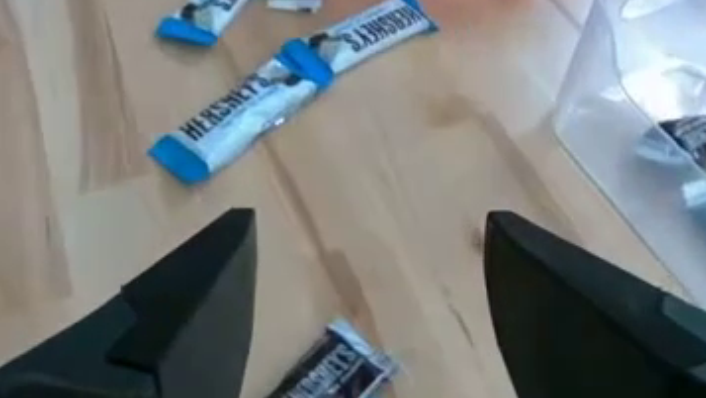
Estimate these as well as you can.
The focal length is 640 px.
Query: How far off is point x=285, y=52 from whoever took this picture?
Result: It's 33.4 cm away.
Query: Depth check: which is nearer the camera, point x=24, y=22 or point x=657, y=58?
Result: Point x=24, y=22 is closer.
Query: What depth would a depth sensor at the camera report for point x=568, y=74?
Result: Somewhere near 33.0 cm.
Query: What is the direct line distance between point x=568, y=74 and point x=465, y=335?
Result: It's about 14.8 cm.
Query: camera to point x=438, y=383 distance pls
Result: Roughly 25.9 cm.
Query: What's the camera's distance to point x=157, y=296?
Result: 7.5 cm, roughly.
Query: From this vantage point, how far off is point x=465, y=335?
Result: It's 27.1 cm away.
